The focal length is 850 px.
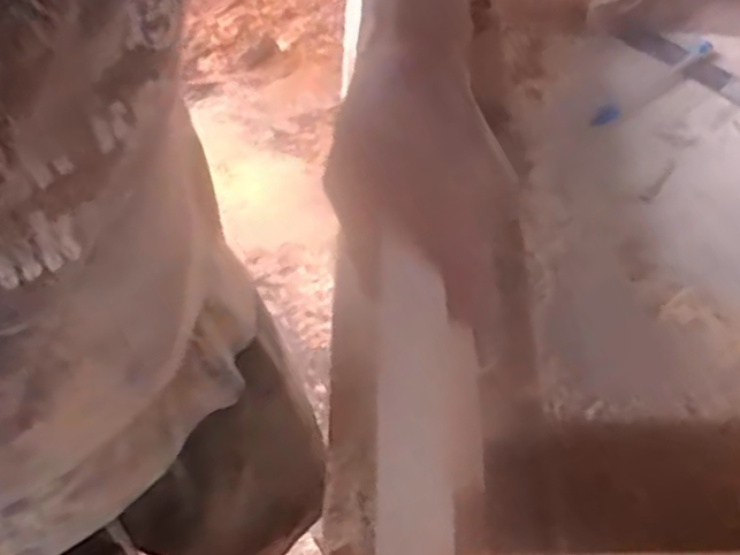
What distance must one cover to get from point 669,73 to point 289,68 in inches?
56.20

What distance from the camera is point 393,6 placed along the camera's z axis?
1.317 feet

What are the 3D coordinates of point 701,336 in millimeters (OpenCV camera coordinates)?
(205, 37, 509)

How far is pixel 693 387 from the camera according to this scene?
1.605ft

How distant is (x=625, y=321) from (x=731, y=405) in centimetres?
8.1

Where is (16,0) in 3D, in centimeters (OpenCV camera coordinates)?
(-9.0, -7.1, 23.5)

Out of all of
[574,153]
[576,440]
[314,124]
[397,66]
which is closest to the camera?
[397,66]

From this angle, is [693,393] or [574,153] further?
[574,153]

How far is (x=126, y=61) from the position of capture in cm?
29.4

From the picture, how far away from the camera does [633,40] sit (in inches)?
26.53

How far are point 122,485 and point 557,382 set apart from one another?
0.903 ft

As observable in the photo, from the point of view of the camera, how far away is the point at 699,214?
0.570m

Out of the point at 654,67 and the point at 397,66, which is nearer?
the point at 397,66

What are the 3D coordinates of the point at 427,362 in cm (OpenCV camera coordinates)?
(2.6, 3.7, 37.1)

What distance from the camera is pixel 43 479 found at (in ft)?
1.386

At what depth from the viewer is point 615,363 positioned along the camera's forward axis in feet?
1.649

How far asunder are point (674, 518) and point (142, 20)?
34.6 centimetres

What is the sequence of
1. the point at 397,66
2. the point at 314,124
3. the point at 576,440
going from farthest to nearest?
the point at 314,124, the point at 576,440, the point at 397,66

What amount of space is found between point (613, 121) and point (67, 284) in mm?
431

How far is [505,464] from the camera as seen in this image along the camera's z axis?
0.430m

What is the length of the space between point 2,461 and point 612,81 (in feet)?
1.614

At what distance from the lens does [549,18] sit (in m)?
0.704
